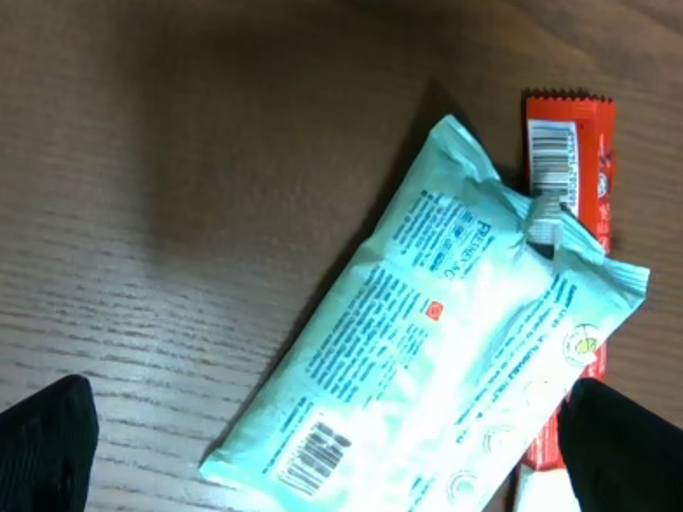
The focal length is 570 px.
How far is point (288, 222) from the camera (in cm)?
17.9
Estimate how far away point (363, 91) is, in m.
0.178
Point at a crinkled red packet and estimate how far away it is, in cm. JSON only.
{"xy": [570, 121], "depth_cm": 18.3}
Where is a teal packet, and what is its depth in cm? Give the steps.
Pixel: (408, 399)
Edge pixels: (326, 296), (533, 438)
Size in the image = sqrt((533 - 326)**2 + (438 - 296)**2) = 251 px
Real size ~ 7.6 cm
Depth = focal length * real size / size in the image = 570 * 7.6 / 251 = 17.3 cm
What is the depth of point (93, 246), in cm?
17.1
